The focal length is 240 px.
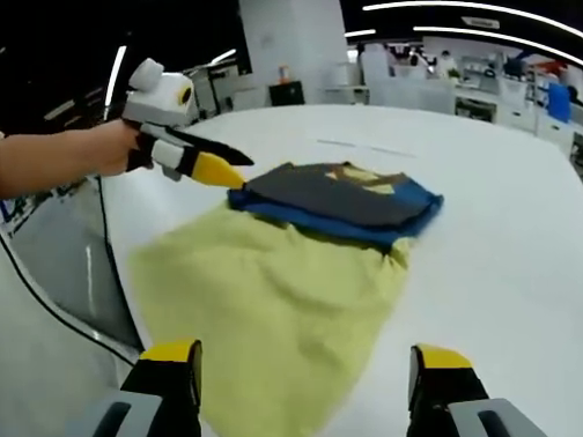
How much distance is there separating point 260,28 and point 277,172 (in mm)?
3368

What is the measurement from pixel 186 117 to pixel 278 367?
0.287m

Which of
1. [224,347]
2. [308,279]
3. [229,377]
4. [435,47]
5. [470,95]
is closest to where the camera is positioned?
[229,377]

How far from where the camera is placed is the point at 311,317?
0.194 m

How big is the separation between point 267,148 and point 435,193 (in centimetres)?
47.2

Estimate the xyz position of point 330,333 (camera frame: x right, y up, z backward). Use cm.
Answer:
(3.0, -9.0, -17.5)

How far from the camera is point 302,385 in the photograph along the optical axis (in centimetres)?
14.8

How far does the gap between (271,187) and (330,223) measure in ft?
0.464

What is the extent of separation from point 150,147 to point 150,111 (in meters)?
0.043

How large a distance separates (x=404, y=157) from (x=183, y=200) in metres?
0.471

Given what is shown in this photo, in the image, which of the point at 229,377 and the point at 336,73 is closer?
the point at 229,377

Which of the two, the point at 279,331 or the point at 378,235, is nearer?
the point at 279,331

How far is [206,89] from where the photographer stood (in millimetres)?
4830

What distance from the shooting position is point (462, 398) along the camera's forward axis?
0.048m

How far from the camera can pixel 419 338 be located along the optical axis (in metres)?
0.160

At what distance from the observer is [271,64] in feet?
9.345

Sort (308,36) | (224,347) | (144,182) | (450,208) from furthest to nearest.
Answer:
(308,36) → (144,182) → (450,208) → (224,347)

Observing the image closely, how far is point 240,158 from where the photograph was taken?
29.5 centimetres

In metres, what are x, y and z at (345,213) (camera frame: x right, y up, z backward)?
(0.068, 0.007, -0.306)

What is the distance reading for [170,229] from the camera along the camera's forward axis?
38.7 cm

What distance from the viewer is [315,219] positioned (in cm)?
30.8

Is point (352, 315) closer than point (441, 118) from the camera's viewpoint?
Yes

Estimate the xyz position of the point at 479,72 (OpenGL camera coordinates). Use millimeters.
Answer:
(4129, 3366, -3520)
